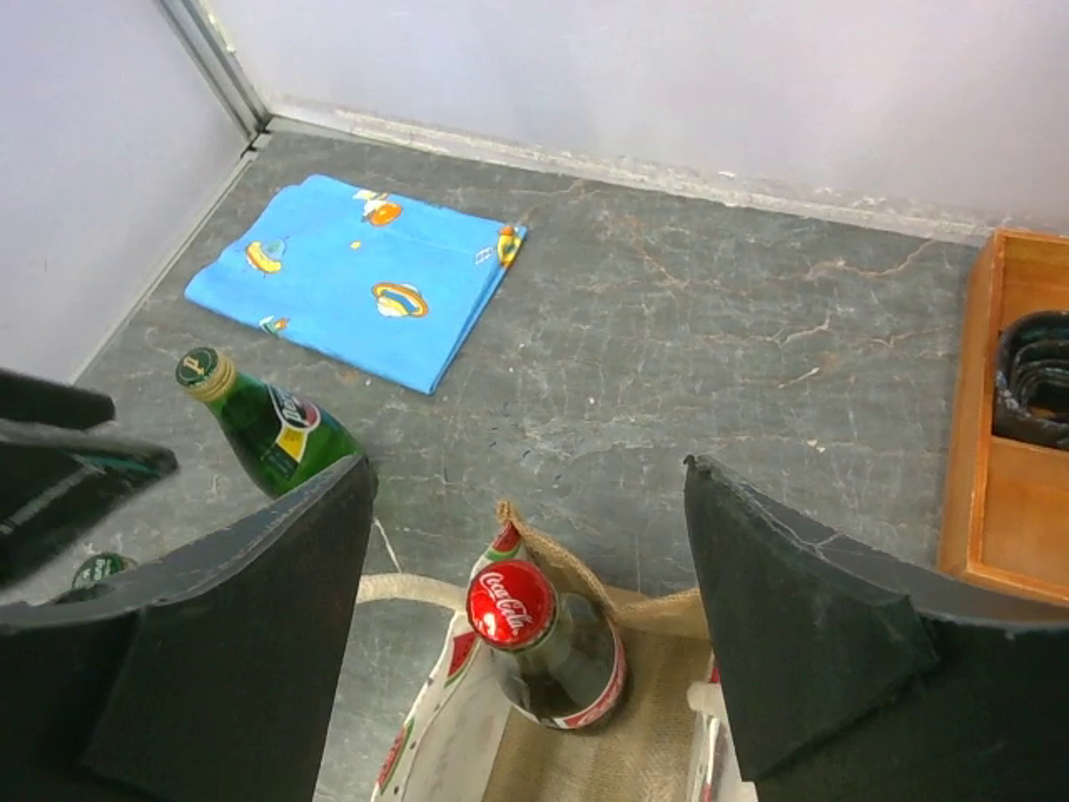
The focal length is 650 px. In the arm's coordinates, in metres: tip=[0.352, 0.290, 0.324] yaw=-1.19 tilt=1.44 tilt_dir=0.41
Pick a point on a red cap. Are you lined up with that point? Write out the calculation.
Red cap: pixel (510, 593)
Where the gripper would land if lowered straight down: (584, 611)
Gap right in the image ≈ -0.017 m
Gap up in the image ≈ -0.009 m (measured in the arm's xy plane; from this camera angle, the point appears above the landing spot)
Image right, in the arm's axes = (cos(yaw), sin(yaw)) = (cos(-1.19), sin(-1.19)) = (0.372, -0.928)
Image up, in the arm's axes = (-sin(yaw), cos(yaw)) = (0.928, 0.372)
Move = gap right × image right + gap up × image up = -0.017 × (0.372, -0.928) + (-0.009) × (0.928, 0.372) = (-0.015, 0.012) m
New position = tip + move = (0.352, 0.290) + (-0.015, 0.012) = (0.337, 0.302) m
Length of the move = √((-0.015)² + 0.012²) = 0.019 m
Lined up (within 0.02 m)? 0.019 < 0.02, so yes
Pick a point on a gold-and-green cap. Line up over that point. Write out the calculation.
Gold-and-green cap: pixel (206, 375)
Where the gripper would land if lowered straight down: (584, 611)
Gap right in the image ≈ -0.193 m
Gap up in the image ≈ 0.127 m
Image right, in the arm's axes = (cos(yaw), sin(yaw)) = (cos(-1.19), sin(-1.19)) = (0.372, -0.928)
Image up, in the arm's axes = (-sin(yaw), cos(yaw)) = (0.928, 0.372)
Move = gap right × image right + gap up × image up = -0.193 × (0.372, -0.928) + 0.127 × (0.928, 0.372) = (0.046, 0.226) m
New position = tip + move = (0.352, 0.290) + (0.046, 0.226) = (0.398, 0.516) m
Length of the move = √(0.046² + 0.226²) = 0.231 m
Lined up to begin with (within 0.02 m)? 0.231 ≥ 0.02, so no
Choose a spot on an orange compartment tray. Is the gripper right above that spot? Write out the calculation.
Orange compartment tray: pixel (1004, 542)
Where the gripper would land if lowered straight down: (584, 611)
Gap right in the image ≈ 0.248 m
Gap up in the image ≈ 0.073 m
Image right, in the arm's axes = (cos(yaw), sin(yaw)) = (cos(-1.19), sin(-1.19)) = (0.372, -0.928)
Image up, in the arm's axes = (-sin(yaw), cos(yaw)) = (0.928, 0.372)
Move = gap right × image right + gap up × image up = 0.248 × (0.372, -0.928) + 0.073 × (0.928, 0.372) = (0.160, -0.203) m
New position = tip + move = (0.352, 0.290) + (0.160, -0.203) = (0.512, 0.087) m
Length of the move = √(0.160² + (-0.203)²) = 0.258 m
Lined up (within 0.02 m)? 0.258 ≥ 0.02, so no
